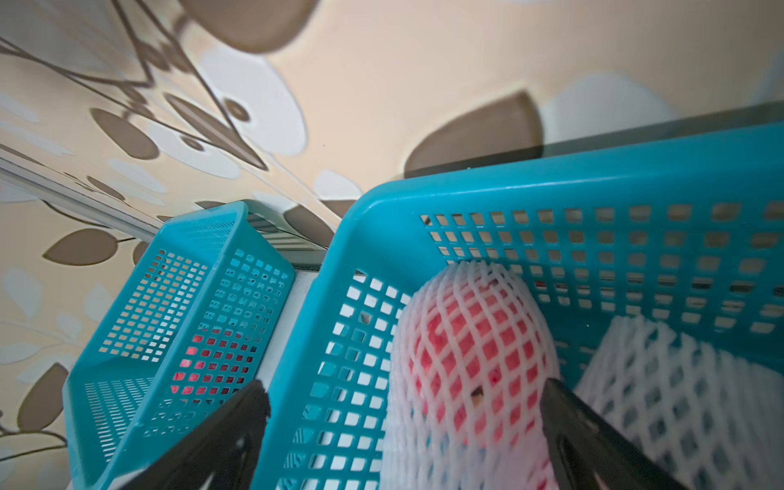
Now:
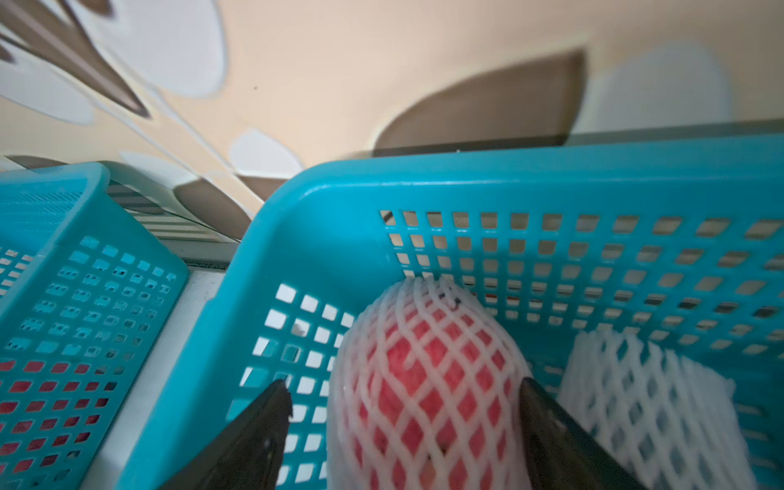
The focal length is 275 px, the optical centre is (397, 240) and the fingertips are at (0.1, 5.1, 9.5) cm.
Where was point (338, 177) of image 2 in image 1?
[389, 193]
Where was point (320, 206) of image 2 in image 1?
[379, 215]
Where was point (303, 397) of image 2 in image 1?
[374, 349]
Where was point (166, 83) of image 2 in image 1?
[276, 149]
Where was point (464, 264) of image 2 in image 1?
[491, 253]
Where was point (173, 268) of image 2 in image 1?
[285, 269]
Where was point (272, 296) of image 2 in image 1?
[350, 277]
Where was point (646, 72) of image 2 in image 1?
[581, 96]
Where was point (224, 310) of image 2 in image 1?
[320, 289]
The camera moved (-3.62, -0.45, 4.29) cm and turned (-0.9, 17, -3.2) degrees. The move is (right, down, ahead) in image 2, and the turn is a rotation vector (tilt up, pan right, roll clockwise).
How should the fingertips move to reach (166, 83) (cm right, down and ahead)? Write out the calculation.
Same point in image 1: (276, 149)
Lens distortion: small
Without the rotation = (276, 149) rotated by (0.9, -17, 3.2) degrees = (166, 114)
Disparity in y = 114 - 83 = 31 px
Pixels from centre = 114 - 240 = -126 px
Depth = (focal length * move down - pixels from centre * move ahead) / disparity = (275 * (-0.45) - (-126) * 4.29) / 31 = (-123.75 - (-540.54)) / 31 = 416.79 / 31 = 13.4 cm
Right of the camera ≈ -11.3 cm
Down from the camera ≈ -7.1 cm
Offset = (right, down, depth) - fingertips = (-11.3, -7.1, 13.4) - (0.1, 5.1, 9.5) = (-11.4, -12.2, 3.9) cm
Is that point where the fingertips would close? no
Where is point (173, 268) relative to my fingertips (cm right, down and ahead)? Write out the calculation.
Same point in image 1: (285, 269)
Lens distortion: small
Without the rotation = (285, 269) rotated by (0.9, -17, 3.2) degrees = (172, 260)
Disparity in y = 260 - 268 = -8 px, too small to triangulate
Estimated depth ≈ 24.8 cm
Right of the camera ≈ -20.3 cm
Down from the camera ≈ 2.4 cm
Offset = (right, down, depth) - fingertips = (-20.3, 2.4, 24.8) - (0.1, 5.1, 9.5) = (-20.4, -2.7, 15.3) cm
Is that point where the fingertips would close? no
